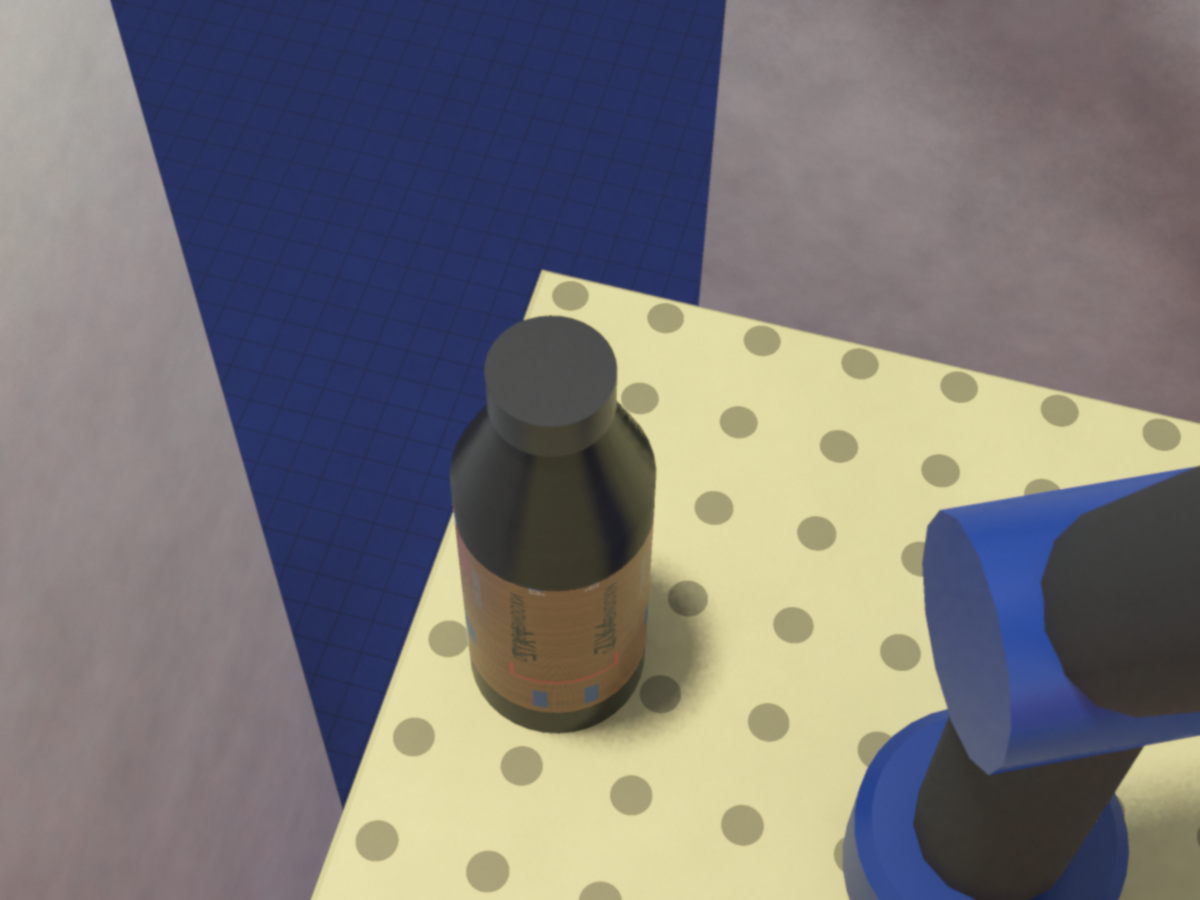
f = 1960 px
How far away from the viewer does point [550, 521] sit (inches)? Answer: 18.0 inches.
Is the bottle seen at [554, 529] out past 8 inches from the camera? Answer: Yes.
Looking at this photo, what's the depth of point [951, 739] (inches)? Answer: 17.8 inches.
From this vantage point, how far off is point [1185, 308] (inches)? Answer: 44.3 inches.
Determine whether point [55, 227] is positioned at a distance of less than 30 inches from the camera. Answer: Yes.
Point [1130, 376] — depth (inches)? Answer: 47.0 inches.
